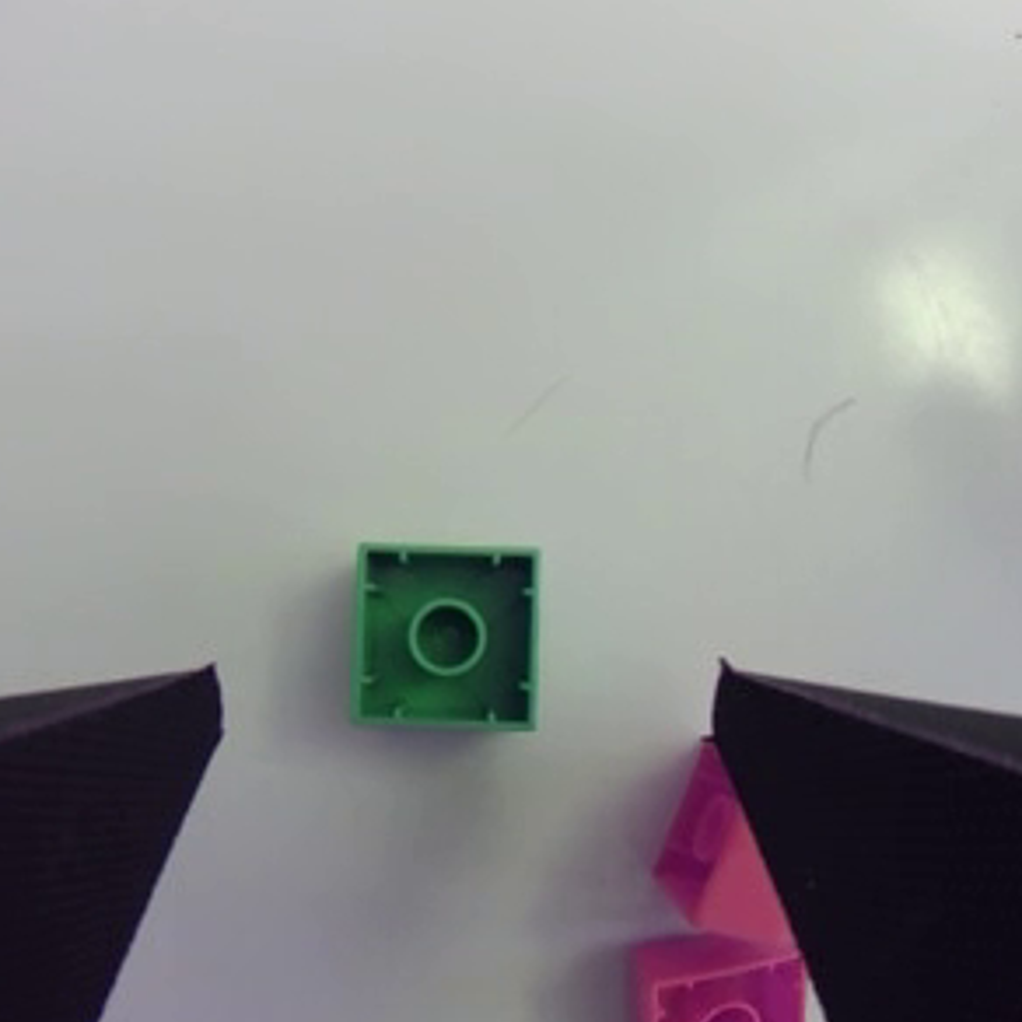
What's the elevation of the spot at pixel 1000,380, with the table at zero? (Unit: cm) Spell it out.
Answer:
zero centimetres
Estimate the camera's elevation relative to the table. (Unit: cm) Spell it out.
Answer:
sixteen centimetres
